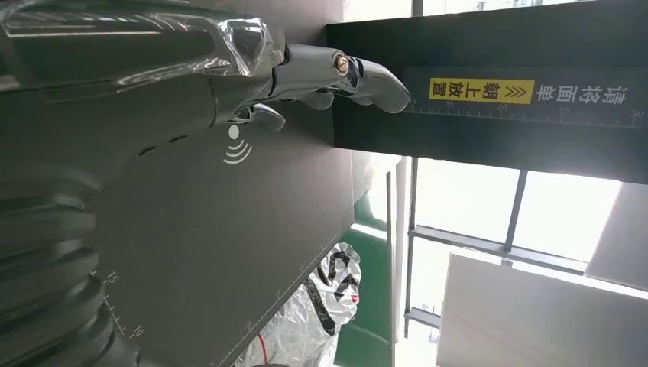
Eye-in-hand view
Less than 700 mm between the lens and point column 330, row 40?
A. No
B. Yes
B
